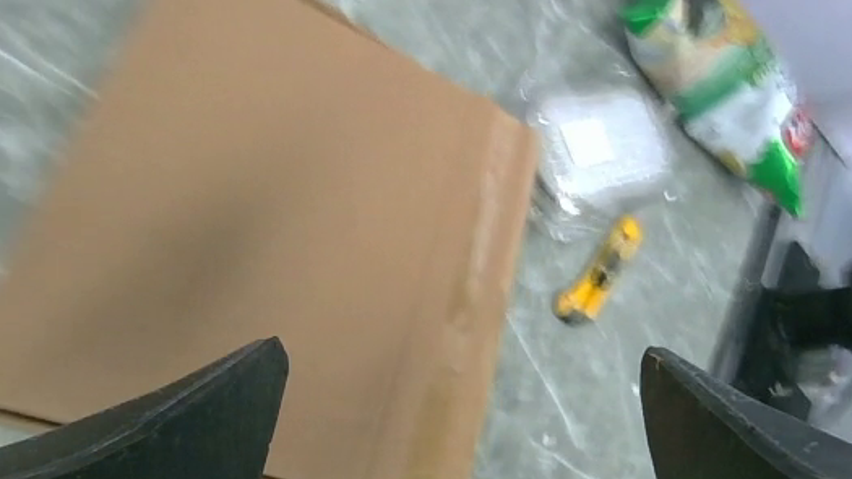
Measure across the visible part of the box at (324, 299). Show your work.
True span ≈ 24.8 cm
Edges: (61, 156), (490, 389)
Span in pixels = √((490 - 61)² + (389 - 156)²) = 488 px
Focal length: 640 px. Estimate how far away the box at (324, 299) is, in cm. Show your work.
Depth = focal length · true span / span in pixels = 640 · 24.8 / 488 = 32.5 cm
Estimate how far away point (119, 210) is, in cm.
28.8
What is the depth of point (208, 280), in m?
0.301
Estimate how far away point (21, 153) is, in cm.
32.6
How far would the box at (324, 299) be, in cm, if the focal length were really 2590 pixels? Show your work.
Depth = focal length · true span / span in pixels = 2590 · 24.8 / 488 = 131.6 cm
